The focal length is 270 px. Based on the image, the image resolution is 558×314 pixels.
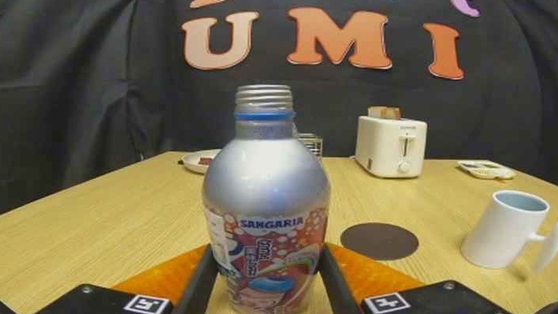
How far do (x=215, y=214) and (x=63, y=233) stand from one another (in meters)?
0.254

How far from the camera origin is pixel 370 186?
0.446 m

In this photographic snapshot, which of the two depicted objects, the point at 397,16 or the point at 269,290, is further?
the point at 397,16

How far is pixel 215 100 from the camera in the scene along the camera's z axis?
0.839 metres

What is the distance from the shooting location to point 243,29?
0.769 m

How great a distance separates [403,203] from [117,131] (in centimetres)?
87.7

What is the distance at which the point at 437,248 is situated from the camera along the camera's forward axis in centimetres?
21.9

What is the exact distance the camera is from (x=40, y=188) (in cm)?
53.5

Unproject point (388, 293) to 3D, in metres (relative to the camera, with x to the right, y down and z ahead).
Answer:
(0.045, 0.066, 0.083)

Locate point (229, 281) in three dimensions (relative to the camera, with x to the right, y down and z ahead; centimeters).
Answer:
(-2.5, 8.4, 12.5)

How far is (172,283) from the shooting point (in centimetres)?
9.4

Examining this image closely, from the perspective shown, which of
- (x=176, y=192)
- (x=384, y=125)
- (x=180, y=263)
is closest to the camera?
(x=180, y=263)

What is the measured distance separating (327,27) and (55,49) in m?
0.867

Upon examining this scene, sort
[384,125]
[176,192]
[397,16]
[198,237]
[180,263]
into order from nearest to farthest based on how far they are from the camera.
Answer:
1. [180,263]
2. [198,237]
3. [176,192]
4. [384,125]
5. [397,16]

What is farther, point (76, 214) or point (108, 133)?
point (108, 133)

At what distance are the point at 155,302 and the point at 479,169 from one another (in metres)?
0.737

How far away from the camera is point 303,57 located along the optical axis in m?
0.762

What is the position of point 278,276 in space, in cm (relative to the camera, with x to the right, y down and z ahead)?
(0.1, 7.1, 11.4)

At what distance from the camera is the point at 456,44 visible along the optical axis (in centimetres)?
69.9

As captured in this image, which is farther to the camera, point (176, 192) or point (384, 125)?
point (384, 125)

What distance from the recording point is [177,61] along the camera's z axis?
32.54 inches

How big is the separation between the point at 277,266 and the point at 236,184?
52 mm

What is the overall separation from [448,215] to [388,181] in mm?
187
